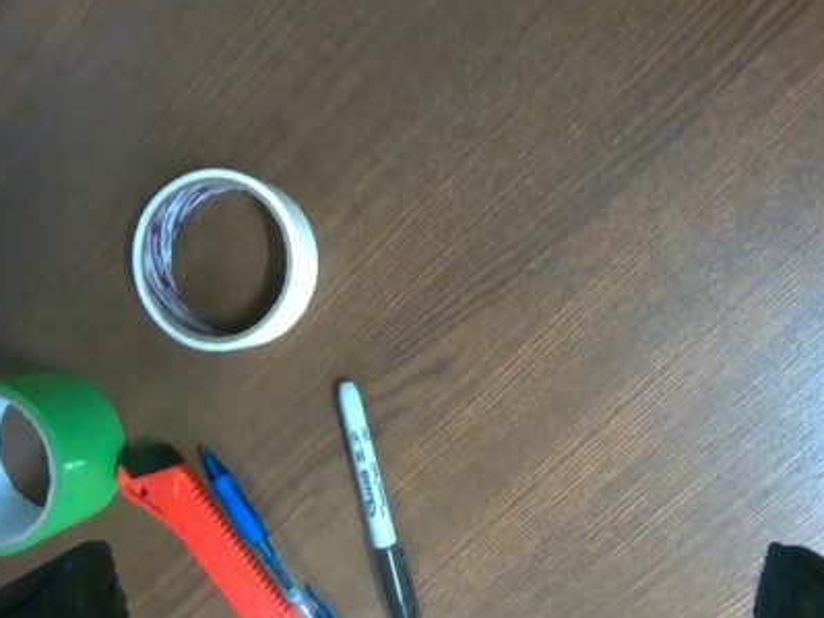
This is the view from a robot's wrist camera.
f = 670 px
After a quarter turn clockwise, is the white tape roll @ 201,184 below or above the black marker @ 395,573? Above
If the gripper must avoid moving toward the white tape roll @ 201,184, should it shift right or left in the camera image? Right
